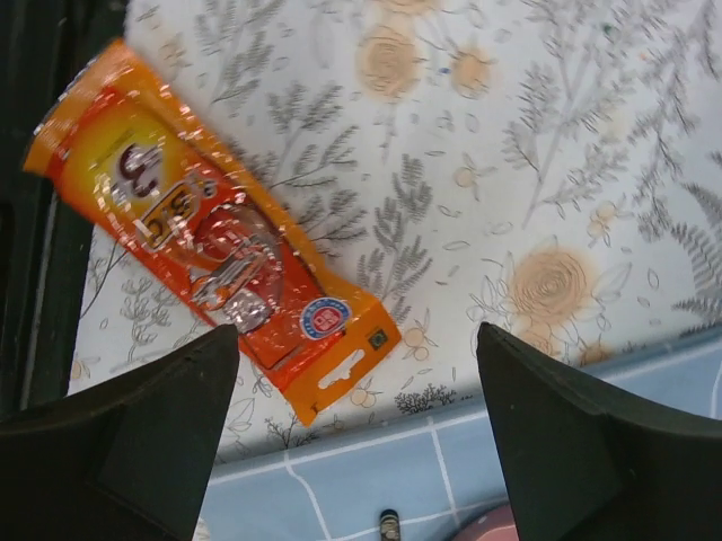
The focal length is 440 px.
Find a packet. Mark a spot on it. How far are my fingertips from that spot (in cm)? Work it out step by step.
Where the fingertips would meet: at (357, 332), depth ≈ 14.9 cm
Packet: at (126, 154), depth ≈ 18.9 cm
Ahead = object depth - fingertip depth = 18.9 - 14.9 = 4.0 cm
Right of the fingertips ≈ -10.0 cm
Down from the fingertips ≈ -7.1 cm
Straight-line distance = √(ahead² + right² + down²) = √(4.0² + (-10.0)² + (-7.1)²) = 12.9 cm
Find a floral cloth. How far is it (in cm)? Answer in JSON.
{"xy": [504, 162], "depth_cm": 21.7}
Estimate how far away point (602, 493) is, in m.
0.072
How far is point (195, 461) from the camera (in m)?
0.111
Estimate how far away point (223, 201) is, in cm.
20.0
